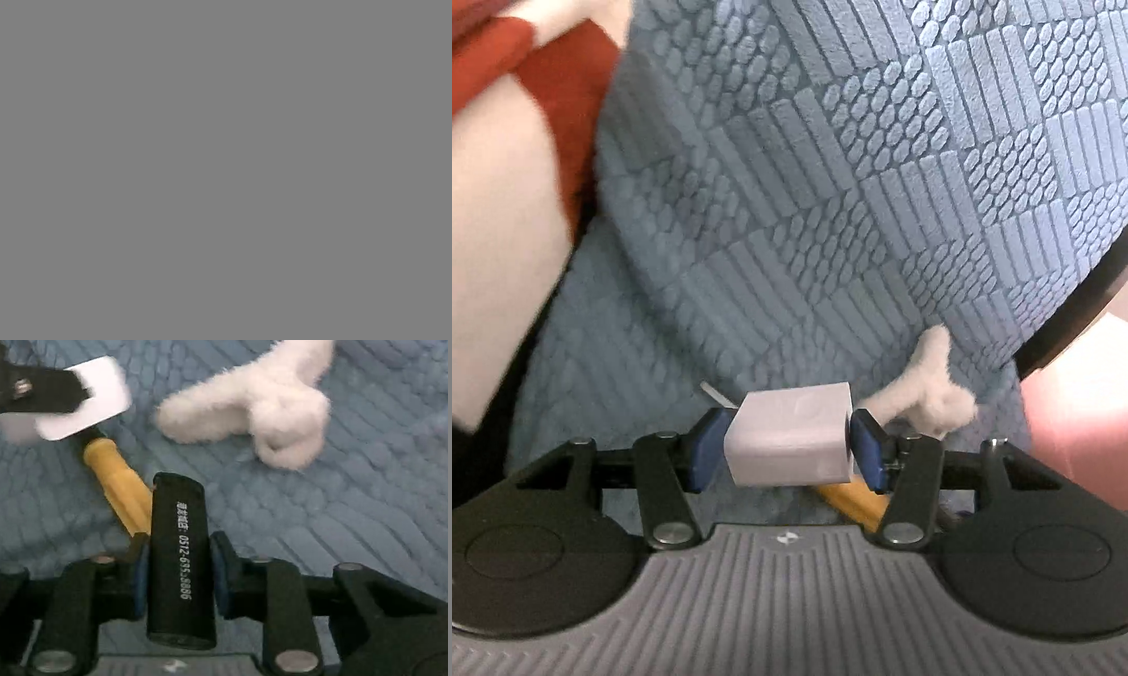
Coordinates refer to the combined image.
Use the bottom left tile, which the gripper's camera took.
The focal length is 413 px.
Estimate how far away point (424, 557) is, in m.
0.174
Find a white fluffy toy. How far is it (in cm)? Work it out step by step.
Pixel: (259, 406)
Edge pixels: (239, 366), (292, 469)
Apparent size = sqrt((292 - 239)^2 + (469 - 366)^2) = 116 px
True size: about 6.1 cm
Distance from the camera = focal length * true size / apparent size = 413 * 6.1 / 116 = 21.7 cm
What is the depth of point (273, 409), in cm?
20.0
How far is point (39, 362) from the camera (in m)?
0.277
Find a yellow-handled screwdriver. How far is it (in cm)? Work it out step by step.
Pixel: (115, 483)
Edge pixels: (104, 496), (139, 475)
Apparent size = sqrt((139 - 104)^2 + (496 - 475)^2) = 41 px
True size: about 2.1 cm
Distance from the camera = focal length * true size / apparent size = 413 * 2.1 / 41 = 21.2 cm
